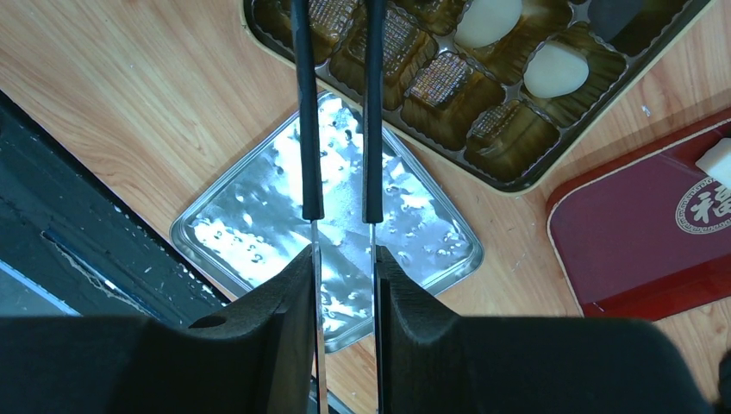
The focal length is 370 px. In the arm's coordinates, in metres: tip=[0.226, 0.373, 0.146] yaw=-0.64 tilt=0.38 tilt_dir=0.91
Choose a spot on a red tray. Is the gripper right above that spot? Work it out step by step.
Red tray: at (640, 215)
Going straight down, the gripper lands at: (352, 151)
Error right in the image ~ 0.222 m
Error up in the image ~ -0.052 m
Image right, in the arm's axes = (cos(yaw), sin(yaw)) = (cos(-0.64), sin(-0.64)) = (0.802, -0.597)
Image up, in the arm's axes = (-sin(yaw), cos(yaw)) = (0.597, 0.802)
Move = error right * image right + error up * image up = 0.222 * (0.802, -0.597) + (-0.052) * (0.597, 0.802) = (0.147, -0.174) m
Goal = tip + move = (0.226, 0.373) + (0.147, -0.174) = (0.373, 0.199) m
Length of the move = sqrt(0.147**2 + (-0.174)**2) = 0.228 m
Lined up (within 0.02 m)? 0.228 >= 0.02, so no
